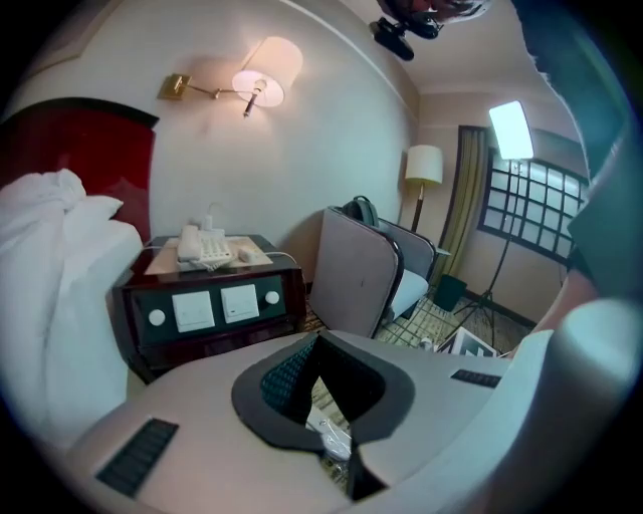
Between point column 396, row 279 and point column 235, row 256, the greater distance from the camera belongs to point column 396, row 279.
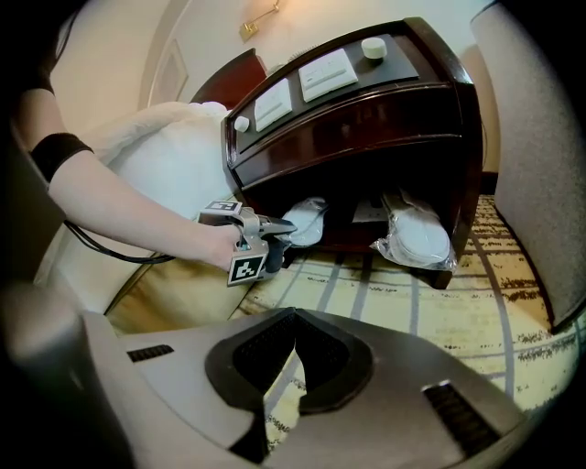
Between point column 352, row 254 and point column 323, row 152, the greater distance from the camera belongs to point column 352, row 254.
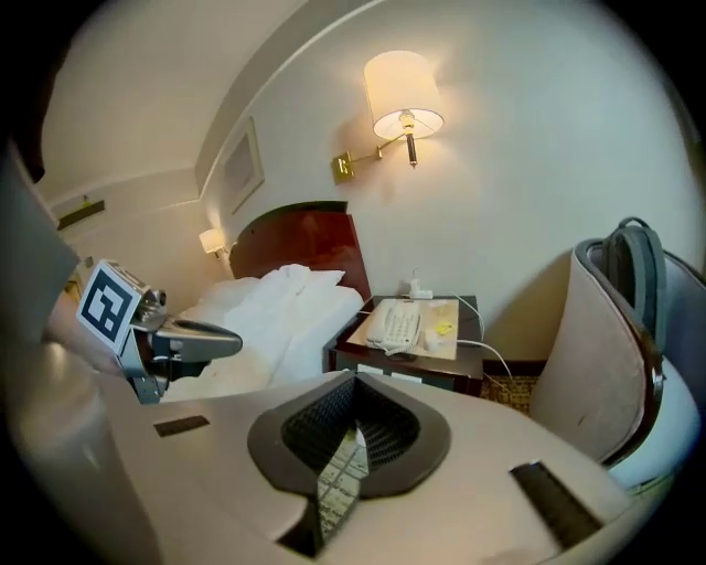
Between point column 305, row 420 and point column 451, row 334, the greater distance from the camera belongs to point column 451, row 334.
